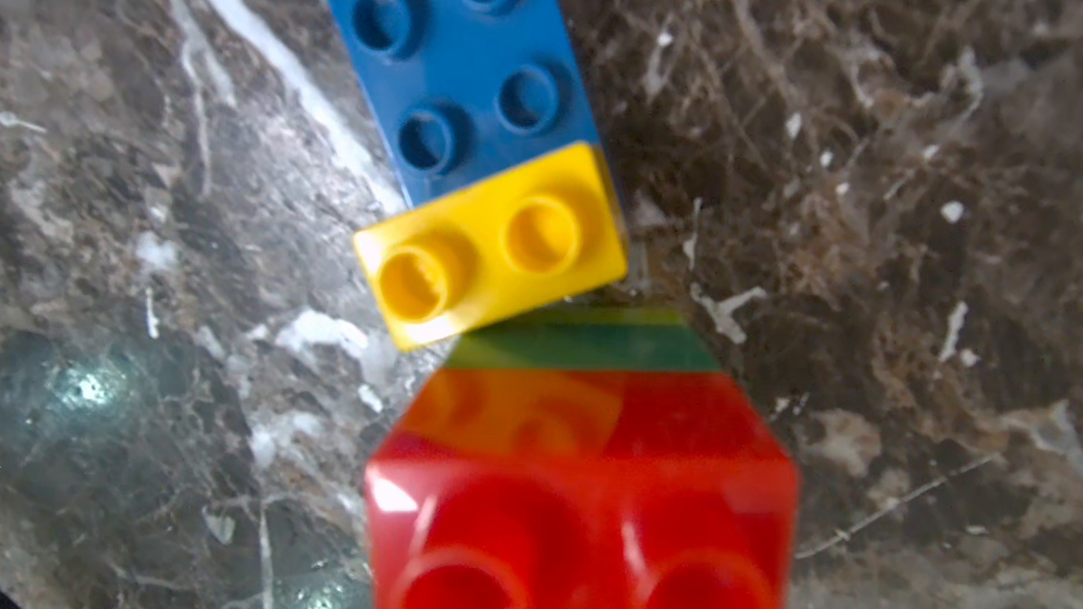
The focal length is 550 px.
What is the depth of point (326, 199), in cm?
10.8
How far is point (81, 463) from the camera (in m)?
0.131
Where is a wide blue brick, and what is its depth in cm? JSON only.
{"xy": [447, 11], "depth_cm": 7.8}
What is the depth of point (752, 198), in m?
0.099
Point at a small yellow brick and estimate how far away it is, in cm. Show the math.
Position in the image: (495, 246)
Endpoints: (374, 296), (614, 204)
Span in the image = √((614 - 374)² + (296 - 204)²) = 257 px
Actual span ≈ 3.4 cm
Depth = focal length × actual span / span in the image = 550 × 3.4 / 257 = 7.3 cm
